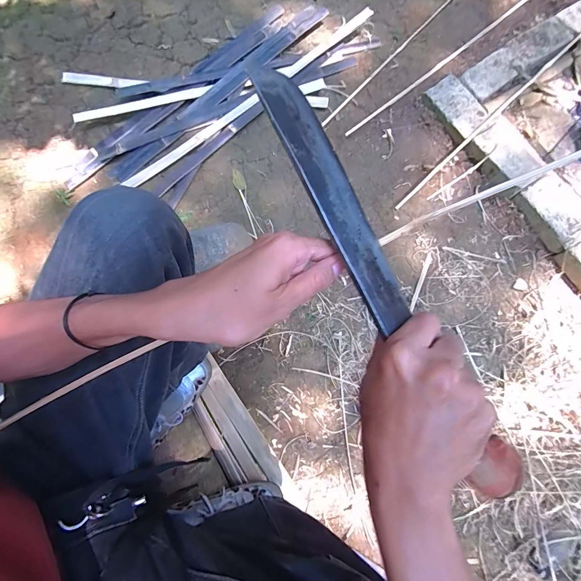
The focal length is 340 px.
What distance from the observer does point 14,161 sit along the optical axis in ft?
3.451

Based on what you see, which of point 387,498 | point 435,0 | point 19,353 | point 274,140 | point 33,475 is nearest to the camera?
point 387,498

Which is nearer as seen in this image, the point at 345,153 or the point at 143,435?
the point at 143,435

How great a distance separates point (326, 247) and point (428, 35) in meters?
1.360

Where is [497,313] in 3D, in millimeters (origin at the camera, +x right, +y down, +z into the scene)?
(595, 68, 1007)

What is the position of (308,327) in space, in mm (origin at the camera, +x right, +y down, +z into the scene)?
(50, 104, 953)

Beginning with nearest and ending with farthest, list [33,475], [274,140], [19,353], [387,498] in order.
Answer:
[387,498], [19,353], [33,475], [274,140]

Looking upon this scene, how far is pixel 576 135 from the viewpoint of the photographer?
1.090 metres

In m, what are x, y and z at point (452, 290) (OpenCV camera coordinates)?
(0.472, 0.001, 1.019)

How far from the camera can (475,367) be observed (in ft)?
3.123

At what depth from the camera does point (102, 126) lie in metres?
1.091

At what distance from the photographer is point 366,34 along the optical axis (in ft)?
3.887

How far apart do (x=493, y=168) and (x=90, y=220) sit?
1.123 m

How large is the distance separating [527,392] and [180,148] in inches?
48.20

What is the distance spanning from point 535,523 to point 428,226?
813 millimetres

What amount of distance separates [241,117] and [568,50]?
3.493 feet

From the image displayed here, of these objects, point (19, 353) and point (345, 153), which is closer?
point (19, 353)

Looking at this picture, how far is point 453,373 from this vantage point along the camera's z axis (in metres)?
0.198

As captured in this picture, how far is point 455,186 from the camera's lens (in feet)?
3.572

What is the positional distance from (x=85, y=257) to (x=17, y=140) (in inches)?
44.98

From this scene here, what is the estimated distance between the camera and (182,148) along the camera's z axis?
1.058 m

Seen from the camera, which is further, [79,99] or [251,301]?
[79,99]

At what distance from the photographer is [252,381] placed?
35.63 inches
